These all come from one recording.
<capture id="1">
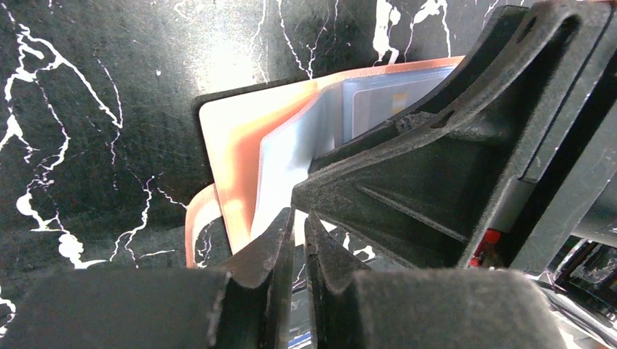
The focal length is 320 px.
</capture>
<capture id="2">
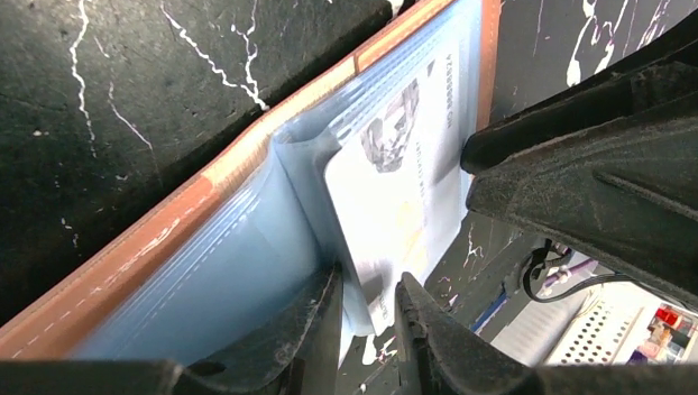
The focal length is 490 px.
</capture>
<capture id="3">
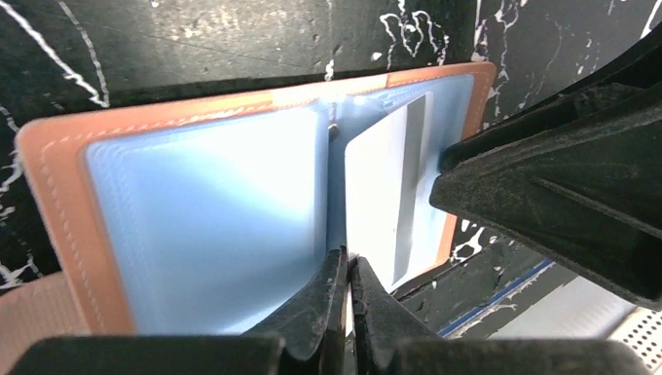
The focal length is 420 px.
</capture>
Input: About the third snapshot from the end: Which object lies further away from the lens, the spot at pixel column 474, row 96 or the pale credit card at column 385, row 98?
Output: the pale credit card at column 385, row 98
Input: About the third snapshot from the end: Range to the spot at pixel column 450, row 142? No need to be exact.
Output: around 0.11 m
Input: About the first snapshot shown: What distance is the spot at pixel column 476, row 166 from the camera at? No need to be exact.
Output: around 0.11 m
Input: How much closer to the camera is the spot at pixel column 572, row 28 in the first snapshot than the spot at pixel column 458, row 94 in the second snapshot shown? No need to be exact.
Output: 0.06 m
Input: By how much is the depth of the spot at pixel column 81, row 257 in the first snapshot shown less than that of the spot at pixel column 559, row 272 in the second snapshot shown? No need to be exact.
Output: 0.27 m
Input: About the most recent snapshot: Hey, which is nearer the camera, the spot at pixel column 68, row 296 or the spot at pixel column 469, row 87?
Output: the spot at pixel column 68, row 296
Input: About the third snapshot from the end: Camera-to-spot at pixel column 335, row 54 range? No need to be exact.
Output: around 0.16 m
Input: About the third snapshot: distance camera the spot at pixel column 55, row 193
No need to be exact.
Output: around 0.10 m
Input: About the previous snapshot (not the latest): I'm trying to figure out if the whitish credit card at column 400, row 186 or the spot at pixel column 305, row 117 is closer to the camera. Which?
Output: the spot at pixel column 305, row 117
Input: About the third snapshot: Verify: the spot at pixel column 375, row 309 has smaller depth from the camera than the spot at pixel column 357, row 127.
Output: yes
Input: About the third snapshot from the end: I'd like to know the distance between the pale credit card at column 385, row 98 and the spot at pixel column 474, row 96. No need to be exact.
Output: around 0.07 m
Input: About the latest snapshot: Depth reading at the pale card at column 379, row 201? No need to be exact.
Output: around 0.16 m
